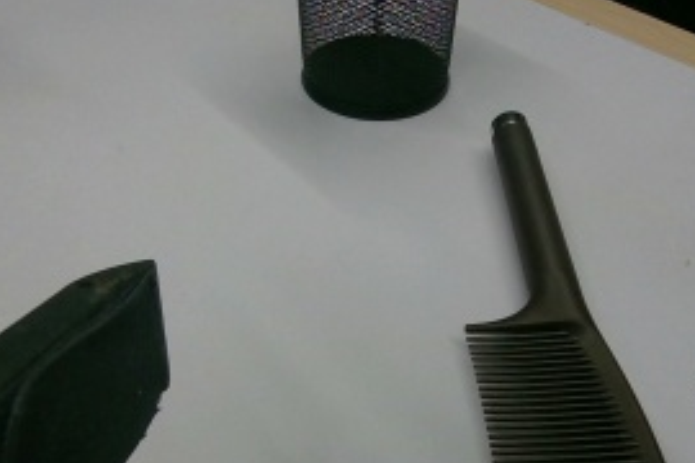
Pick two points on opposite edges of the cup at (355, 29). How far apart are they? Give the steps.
Real size ≈ 7.7 cm
Opposite edges: (299, 29), (454, 29)
Size in the image = 454 - 299 = 155 px
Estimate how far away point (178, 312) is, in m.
0.204
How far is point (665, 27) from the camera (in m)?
0.426
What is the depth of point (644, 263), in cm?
22.9
